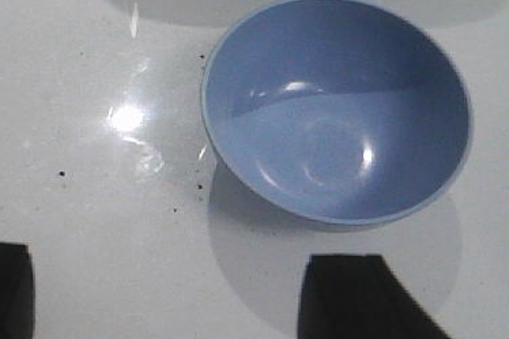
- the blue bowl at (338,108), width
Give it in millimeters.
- about 134 mm
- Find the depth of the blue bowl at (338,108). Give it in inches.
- about 15.5 in
